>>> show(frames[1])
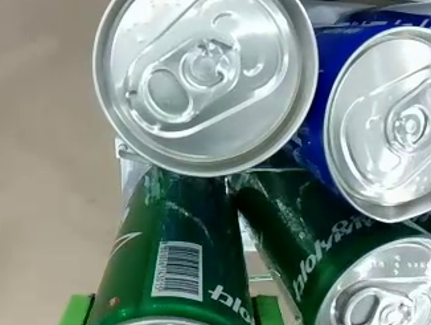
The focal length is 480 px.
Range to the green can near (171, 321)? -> around 9.9 centimeters
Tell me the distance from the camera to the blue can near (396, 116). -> around 11.6 centimeters
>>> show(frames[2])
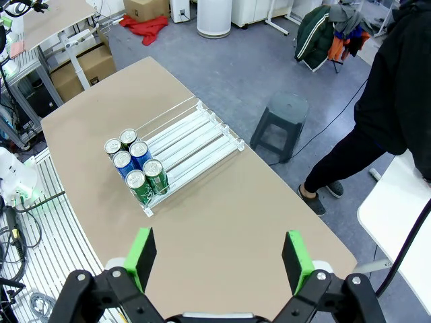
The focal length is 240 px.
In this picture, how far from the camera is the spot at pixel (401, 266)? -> around 60.4 centimeters
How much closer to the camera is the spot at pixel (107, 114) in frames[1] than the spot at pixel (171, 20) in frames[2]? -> 261.5 centimeters
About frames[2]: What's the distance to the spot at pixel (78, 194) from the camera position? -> around 71.0 centimeters
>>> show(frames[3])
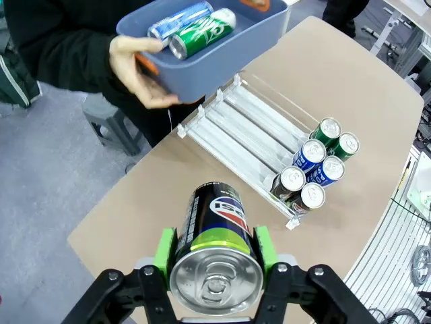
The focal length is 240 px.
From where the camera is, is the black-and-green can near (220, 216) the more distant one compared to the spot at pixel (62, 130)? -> no
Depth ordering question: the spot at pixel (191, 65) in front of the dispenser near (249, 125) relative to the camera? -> yes
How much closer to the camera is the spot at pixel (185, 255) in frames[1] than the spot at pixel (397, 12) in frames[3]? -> 88.5 centimeters
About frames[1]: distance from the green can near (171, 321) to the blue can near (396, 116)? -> around 7.5 centimeters
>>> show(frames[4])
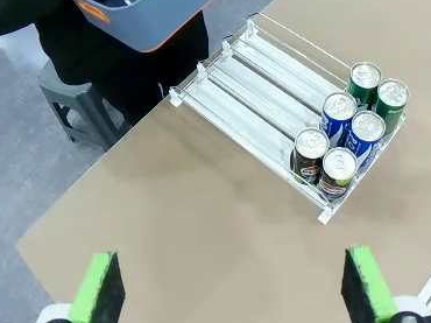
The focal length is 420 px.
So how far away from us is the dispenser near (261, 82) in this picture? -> around 80.3 centimeters
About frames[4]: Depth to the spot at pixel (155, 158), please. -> around 77.3 centimeters
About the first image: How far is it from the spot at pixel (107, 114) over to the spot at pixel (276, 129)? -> around 4.0 centimeters
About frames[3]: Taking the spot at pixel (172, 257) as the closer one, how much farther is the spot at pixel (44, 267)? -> around 114.0 centimeters
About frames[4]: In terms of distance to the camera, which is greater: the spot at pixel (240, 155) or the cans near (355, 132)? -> the spot at pixel (240, 155)
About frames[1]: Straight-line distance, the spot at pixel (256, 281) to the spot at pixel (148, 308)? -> around 18.9 centimeters
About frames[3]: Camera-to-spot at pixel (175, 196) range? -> around 57.9 centimeters
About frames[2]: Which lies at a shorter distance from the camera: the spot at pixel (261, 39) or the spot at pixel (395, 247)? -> the spot at pixel (395, 247)
